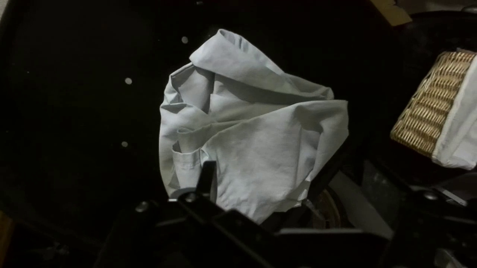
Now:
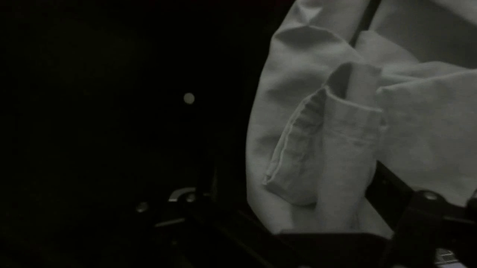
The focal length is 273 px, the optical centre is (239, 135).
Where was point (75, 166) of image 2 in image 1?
[75, 186]
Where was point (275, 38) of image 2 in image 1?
[161, 108]
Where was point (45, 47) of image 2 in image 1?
[49, 137]
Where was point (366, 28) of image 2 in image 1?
[212, 92]
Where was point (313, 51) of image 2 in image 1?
[180, 113]
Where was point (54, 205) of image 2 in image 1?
[69, 206]
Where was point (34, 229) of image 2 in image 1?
[62, 219]
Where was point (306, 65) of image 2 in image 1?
[178, 120]
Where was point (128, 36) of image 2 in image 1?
[85, 124]
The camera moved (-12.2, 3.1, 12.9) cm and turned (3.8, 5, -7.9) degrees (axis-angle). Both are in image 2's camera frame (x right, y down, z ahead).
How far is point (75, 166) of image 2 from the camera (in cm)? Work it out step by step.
Match in image 1: (75, 186)
Lens distortion: small
Without the rotation = (75, 186) rotated by (-3.8, -5, 7.9) degrees = (31, 182)
Disparity in x = 31 - 75 = -44 px
Pixels from centre = 31 - 239 = -208 px
Depth = (focal length × move right - pixels from centre × move ahead) / disparity = (273 × (-12.2) - (-208) × 12.9) / (-44) = (-3330.6 - (-2683.2)) / (-44) = -647.4 / (-44) = 14.7 cm
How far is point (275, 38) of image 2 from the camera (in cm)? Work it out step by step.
Match in image 1: (161, 108)
Lens distortion: small
Without the rotation = (161, 108) rotated by (-3.8, -5, 7.9) degrees = (138, 113)
Disparity in x = 138 - 275 = -137 px
Pixels from centre = 138 - 239 = -101 px
Depth = (focal length × move right - pixels from centre × move ahead) / disparity = (273 × (-12.2) - (-101) × 12.9) / (-137) = (-3330.6 - (-1302.9)) / (-137) = -2027.7 / (-137) = 14.8 cm
